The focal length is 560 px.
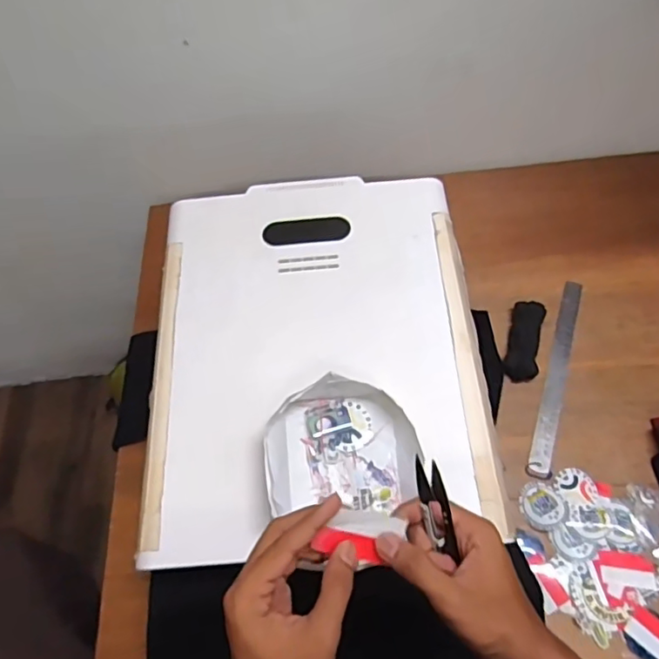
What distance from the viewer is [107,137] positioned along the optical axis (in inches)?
70.05

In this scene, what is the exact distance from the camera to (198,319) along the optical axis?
718mm

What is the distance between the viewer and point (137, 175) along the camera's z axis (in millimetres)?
1822

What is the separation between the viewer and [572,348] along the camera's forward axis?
0.856 m

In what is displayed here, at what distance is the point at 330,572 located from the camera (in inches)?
15.22

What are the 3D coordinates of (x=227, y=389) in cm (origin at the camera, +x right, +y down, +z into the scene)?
(-12.3, 7.2, 67.4)

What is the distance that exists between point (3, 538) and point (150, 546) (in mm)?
634

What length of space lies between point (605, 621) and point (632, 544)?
10.2cm

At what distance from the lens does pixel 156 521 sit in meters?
0.615

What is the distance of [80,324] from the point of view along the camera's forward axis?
1815 millimetres

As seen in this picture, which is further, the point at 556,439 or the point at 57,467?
the point at 57,467

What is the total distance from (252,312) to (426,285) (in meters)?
0.228

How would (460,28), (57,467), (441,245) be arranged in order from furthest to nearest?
(57,467) > (460,28) > (441,245)

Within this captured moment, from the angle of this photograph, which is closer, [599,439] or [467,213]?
[599,439]

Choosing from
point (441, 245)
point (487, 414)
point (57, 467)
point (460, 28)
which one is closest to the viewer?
point (487, 414)

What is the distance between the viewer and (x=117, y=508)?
0.778 meters

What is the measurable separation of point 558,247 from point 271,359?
0.551 meters

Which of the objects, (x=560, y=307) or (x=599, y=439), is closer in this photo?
(x=599, y=439)

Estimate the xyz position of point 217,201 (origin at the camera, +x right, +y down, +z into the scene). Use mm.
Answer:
(-166, -189, 815)

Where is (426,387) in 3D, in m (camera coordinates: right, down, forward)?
(0.115, 0.069, 0.663)

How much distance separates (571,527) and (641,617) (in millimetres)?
121

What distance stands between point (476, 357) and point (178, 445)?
0.372 metres

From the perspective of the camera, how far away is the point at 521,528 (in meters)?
0.741
